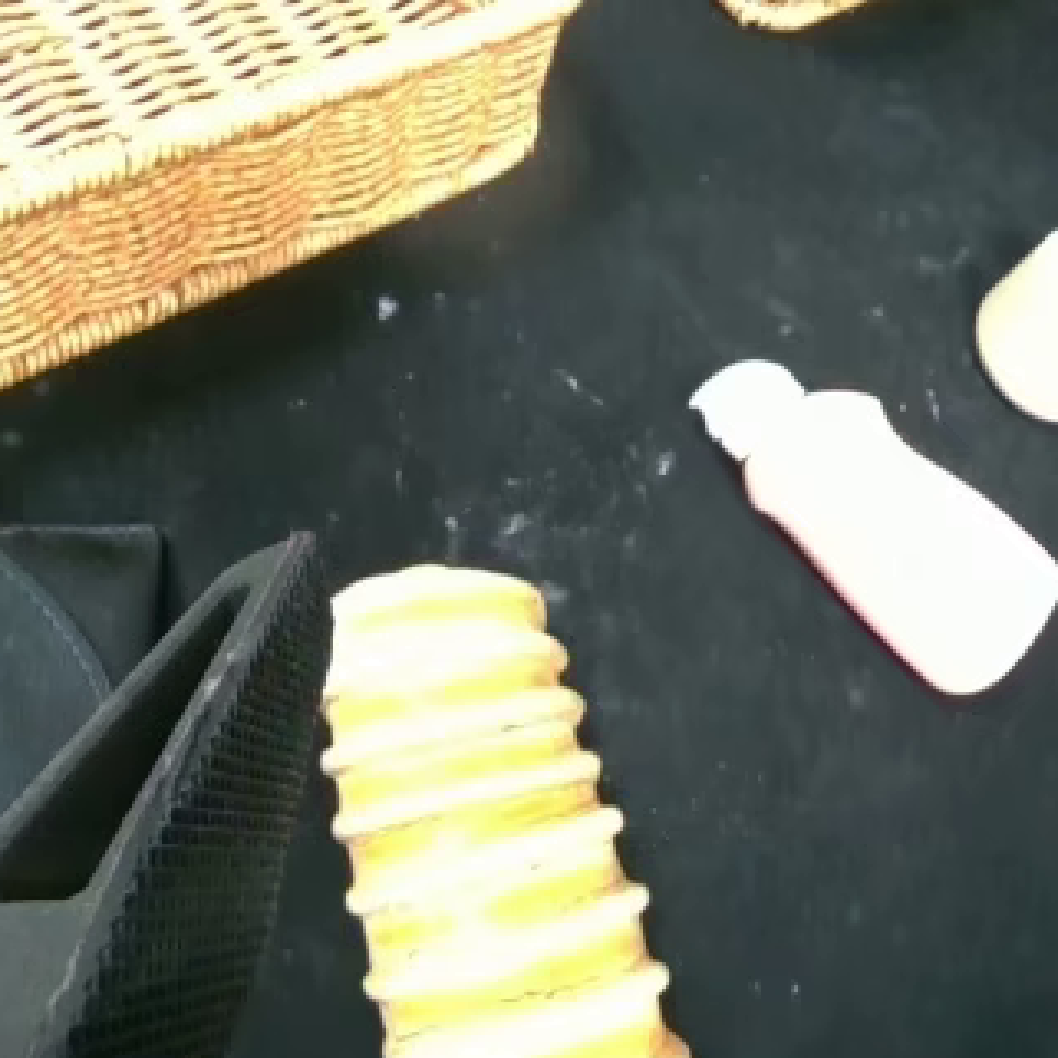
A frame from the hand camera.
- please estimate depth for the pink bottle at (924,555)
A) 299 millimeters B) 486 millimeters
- A
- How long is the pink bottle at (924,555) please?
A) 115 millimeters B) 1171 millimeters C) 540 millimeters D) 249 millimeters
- A
